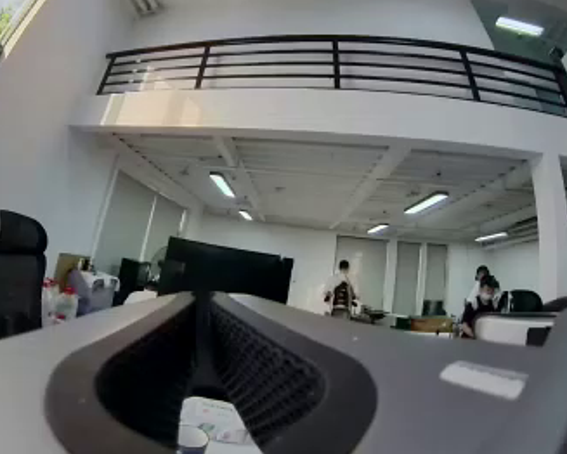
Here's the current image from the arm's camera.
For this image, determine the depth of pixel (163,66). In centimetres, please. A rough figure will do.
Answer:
260 centimetres
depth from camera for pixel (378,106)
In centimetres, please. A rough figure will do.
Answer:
221 centimetres
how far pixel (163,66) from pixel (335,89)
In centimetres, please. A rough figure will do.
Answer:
211 centimetres
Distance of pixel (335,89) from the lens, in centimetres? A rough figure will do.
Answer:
235 centimetres
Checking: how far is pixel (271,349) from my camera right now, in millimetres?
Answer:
83 millimetres
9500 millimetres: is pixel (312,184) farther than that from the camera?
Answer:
no
